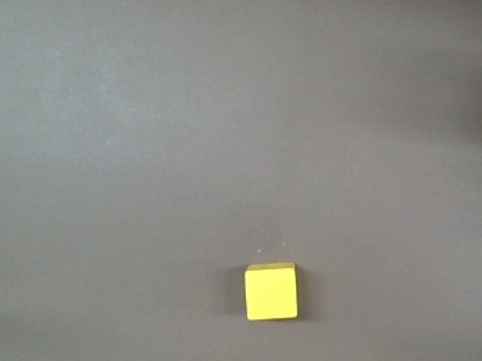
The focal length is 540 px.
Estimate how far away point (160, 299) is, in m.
0.580
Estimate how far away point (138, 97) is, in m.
0.574
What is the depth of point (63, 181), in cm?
57.7
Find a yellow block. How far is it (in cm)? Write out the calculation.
Pixel: (270, 283)
Edges: (269, 264), (272, 318)
Size in pixels = √((272 − 269)² + (318 − 264)²) = 54 px
Physical size ≈ 5.3 cm
Depth = focal length × physical size / size in pixels = 540 × 5.3 / 54 = 53.0 cm
